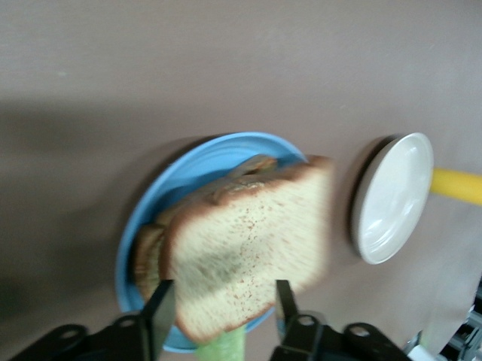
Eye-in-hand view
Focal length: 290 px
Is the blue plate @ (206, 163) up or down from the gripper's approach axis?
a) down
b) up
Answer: b
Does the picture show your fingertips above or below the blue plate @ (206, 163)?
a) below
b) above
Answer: a
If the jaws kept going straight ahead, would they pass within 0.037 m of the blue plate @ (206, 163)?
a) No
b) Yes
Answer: a
